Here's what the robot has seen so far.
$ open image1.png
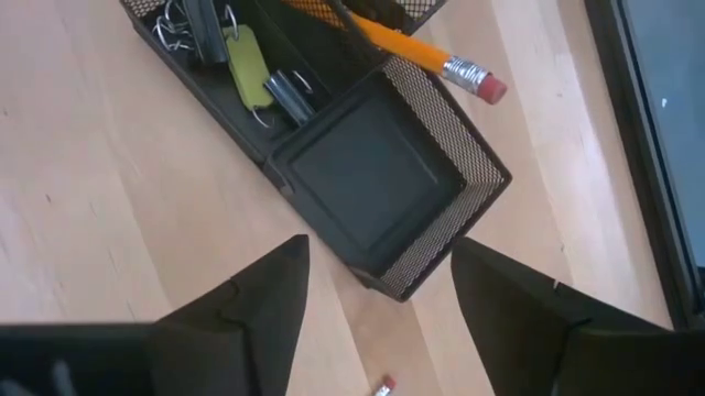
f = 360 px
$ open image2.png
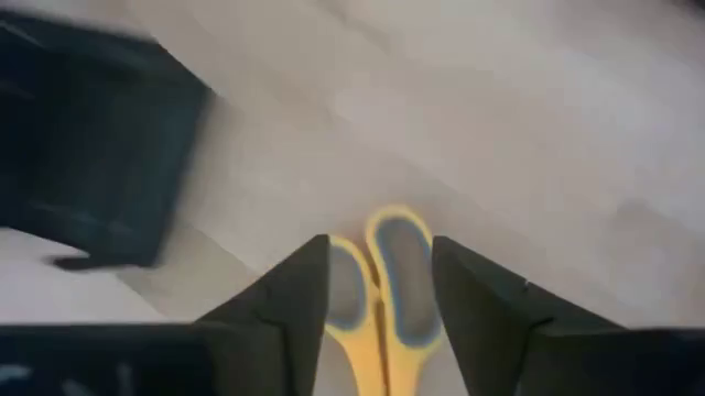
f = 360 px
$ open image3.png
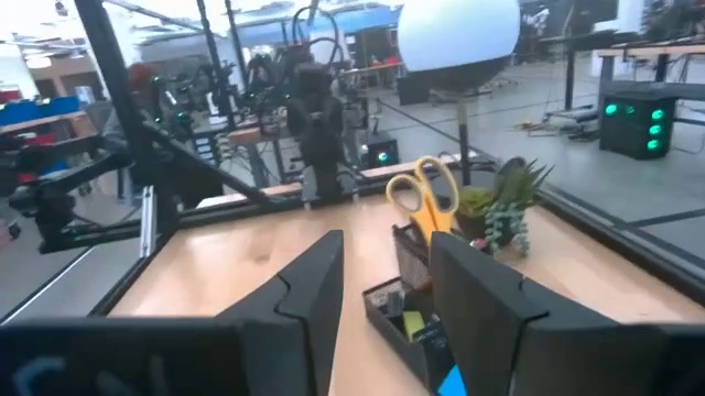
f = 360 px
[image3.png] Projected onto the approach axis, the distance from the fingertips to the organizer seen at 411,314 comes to 8.9 inches.
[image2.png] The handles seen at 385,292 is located 2.8 inches from the end effector's fingertips.
